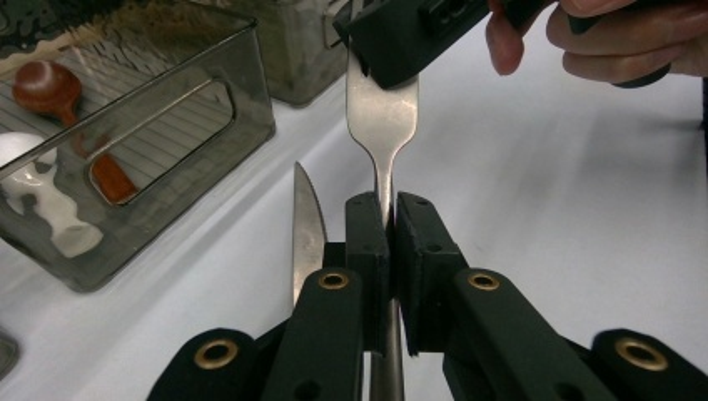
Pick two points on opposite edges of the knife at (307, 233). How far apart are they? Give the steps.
Real size ≈ 1.8 cm
Endpoints: (293, 233), (324, 233)
Size in pixels = 324 - 293 = 31 px
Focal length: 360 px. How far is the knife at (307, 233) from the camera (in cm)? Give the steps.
Depth = focal length × real size / size in pixels = 360 × 1.8 / 31 = 20.9 cm
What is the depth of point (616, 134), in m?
0.252
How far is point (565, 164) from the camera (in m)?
0.234
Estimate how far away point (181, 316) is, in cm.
17.1
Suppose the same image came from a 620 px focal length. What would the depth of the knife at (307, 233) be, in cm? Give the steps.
Depth = focal length × real size / size in pixels = 620 × 1.8 / 31 = 36.0 cm
